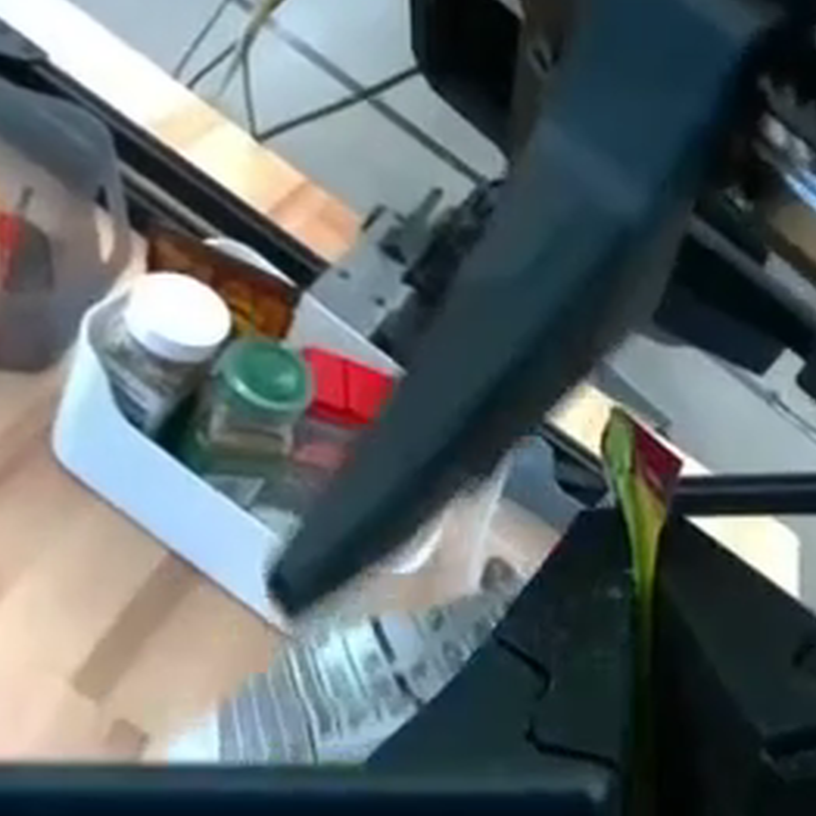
Hey, how wide's the jar at pixel [166, 325]?
(A) 0.122 m
(B) 0.063 m
B
